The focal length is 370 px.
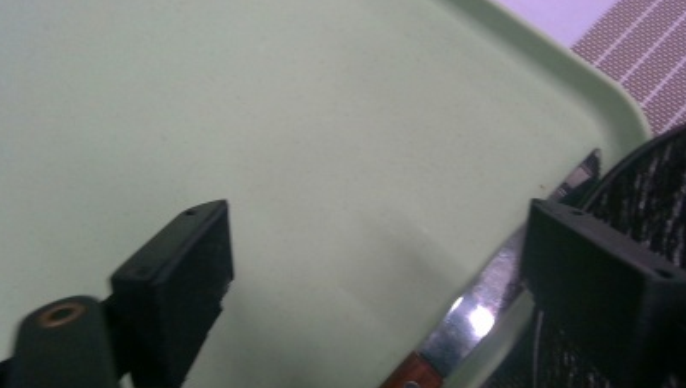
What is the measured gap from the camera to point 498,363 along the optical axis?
12.1cm

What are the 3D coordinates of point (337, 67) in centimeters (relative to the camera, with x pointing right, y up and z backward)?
(-0.2, 5.7, -16.7)

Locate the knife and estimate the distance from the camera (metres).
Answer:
[466, 323], 0.132 metres

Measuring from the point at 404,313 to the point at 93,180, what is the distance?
0.456ft

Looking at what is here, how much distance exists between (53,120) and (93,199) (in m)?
0.045

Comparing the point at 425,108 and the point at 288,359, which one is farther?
the point at 425,108

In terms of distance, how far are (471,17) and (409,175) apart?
3.13 inches

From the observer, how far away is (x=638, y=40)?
0.166 metres

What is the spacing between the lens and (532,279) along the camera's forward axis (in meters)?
0.092

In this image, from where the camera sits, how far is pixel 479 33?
0.545ft

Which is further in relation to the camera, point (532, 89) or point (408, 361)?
point (532, 89)

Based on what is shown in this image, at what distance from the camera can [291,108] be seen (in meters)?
0.162

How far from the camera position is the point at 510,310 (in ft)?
0.434

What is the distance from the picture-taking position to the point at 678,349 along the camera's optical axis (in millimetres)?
61

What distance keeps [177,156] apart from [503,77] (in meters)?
0.144

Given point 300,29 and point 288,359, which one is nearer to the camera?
point 288,359

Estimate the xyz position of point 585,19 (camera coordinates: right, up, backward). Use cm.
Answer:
(11.1, 8.0, -17.0)

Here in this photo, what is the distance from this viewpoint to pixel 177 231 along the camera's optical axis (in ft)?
0.259
